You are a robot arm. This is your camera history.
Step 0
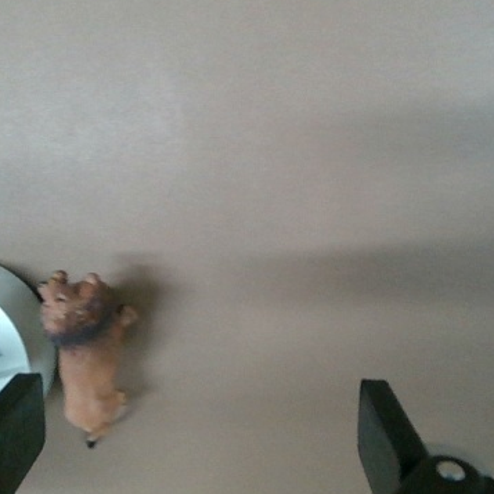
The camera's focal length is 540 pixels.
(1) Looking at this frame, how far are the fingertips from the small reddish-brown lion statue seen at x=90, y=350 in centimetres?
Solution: 12.1cm
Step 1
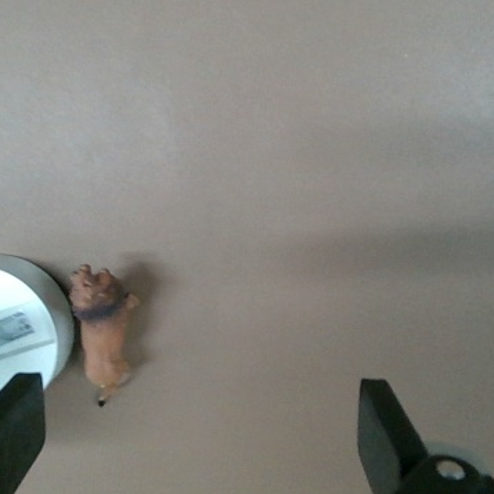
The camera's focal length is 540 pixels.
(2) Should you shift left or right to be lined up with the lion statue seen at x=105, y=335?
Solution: left
